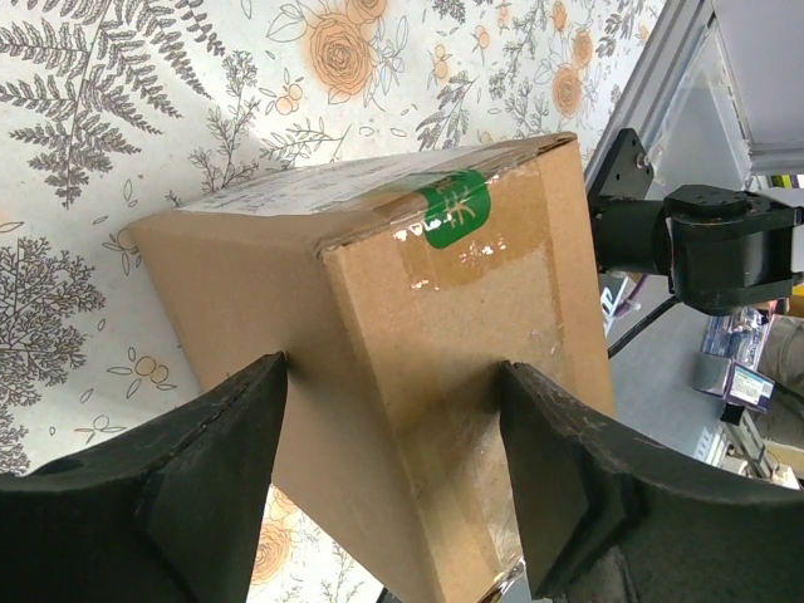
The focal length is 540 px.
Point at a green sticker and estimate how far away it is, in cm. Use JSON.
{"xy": [452, 207], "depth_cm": 12.3}
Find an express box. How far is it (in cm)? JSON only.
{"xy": [446, 302], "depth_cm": 12.6}
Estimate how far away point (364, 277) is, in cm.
11.1
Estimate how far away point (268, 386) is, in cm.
12.4
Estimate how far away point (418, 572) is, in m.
0.141
